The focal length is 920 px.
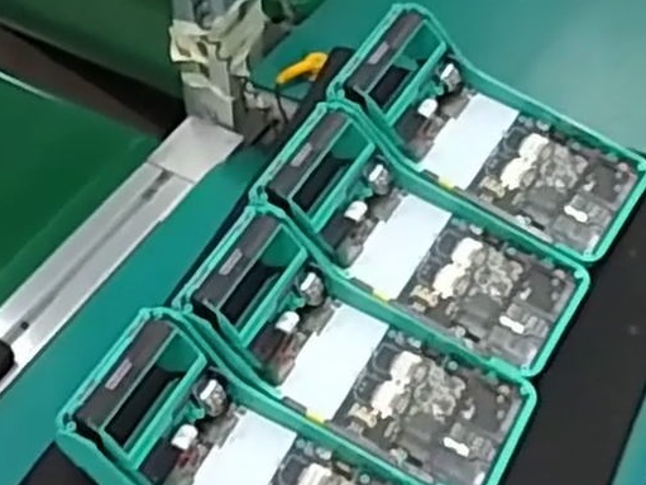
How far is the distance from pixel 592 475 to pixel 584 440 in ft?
0.055

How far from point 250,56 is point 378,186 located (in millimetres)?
146

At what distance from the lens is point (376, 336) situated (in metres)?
0.491

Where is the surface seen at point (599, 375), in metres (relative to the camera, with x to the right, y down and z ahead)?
(0.141, 0.067, 0.484)

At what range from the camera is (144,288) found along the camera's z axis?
1.800ft

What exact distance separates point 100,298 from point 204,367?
0.130 meters

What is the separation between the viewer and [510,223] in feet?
1.683

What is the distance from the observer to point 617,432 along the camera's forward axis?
478mm

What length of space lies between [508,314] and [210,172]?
0.213 meters

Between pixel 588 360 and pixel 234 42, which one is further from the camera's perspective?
pixel 234 42

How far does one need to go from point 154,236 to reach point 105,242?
31 mm

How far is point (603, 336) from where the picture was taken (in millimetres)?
493

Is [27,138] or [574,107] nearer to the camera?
[574,107]

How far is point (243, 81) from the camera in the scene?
0.591 meters

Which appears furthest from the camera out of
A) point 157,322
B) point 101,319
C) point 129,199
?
point 129,199

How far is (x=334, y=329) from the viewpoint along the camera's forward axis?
49.2 cm

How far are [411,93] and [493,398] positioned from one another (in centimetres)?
17.2

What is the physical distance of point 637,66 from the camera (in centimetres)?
64.0

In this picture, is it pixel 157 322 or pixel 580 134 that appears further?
pixel 580 134

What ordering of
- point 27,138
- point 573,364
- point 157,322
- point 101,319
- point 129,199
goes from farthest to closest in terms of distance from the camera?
point 27,138 → point 129,199 → point 101,319 → point 573,364 → point 157,322

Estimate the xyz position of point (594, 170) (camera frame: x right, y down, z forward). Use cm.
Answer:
(15.2, -4.1, 52.5)

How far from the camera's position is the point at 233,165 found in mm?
602

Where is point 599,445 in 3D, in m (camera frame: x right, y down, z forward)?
(0.136, 0.100, 0.471)
